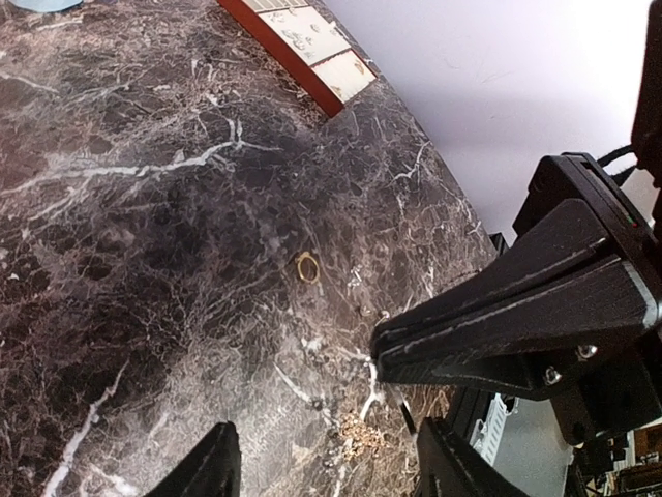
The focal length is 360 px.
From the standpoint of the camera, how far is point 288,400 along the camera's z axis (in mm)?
222

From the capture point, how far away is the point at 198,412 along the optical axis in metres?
0.180

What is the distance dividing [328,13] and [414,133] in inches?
10.41

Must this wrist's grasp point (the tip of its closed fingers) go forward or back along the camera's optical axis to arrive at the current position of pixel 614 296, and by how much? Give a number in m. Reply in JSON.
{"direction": "back", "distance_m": 0.020}

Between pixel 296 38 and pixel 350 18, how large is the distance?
1.050ft

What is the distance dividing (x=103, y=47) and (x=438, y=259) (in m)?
0.422

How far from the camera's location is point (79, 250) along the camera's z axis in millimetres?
167

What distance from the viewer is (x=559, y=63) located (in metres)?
0.455

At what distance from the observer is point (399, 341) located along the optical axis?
0.092 meters

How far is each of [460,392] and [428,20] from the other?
60.6 cm

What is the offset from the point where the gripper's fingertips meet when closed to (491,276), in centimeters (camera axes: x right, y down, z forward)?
(4.5, -4.6, -0.2)

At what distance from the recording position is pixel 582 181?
0.099 m

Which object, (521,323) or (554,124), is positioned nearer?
(521,323)

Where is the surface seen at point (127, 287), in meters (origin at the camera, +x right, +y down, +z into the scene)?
(-0.111, 0.021, 0.181)

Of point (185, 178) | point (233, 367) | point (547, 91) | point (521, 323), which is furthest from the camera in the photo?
point (547, 91)

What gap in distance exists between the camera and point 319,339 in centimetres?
25.9

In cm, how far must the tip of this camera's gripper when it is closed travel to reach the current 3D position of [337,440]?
16.5

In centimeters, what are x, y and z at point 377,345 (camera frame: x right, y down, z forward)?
(1.5, 2.6, 9.5)

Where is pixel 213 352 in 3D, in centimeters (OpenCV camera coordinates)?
(-6.5, 6.2, 20.1)

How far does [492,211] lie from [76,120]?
0.681 meters

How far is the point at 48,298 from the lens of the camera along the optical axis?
0.481 feet

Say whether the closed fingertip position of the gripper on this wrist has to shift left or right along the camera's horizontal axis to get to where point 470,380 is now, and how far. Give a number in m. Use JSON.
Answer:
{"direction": "right", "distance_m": 0.046}

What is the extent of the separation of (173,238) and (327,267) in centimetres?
13.0

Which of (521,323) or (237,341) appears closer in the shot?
(521,323)

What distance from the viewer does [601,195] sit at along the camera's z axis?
9.5 cm

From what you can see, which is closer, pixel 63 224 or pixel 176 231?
pixel 63 224

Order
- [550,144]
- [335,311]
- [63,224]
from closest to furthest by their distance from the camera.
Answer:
[63,224] → [335,311] → [550,144]
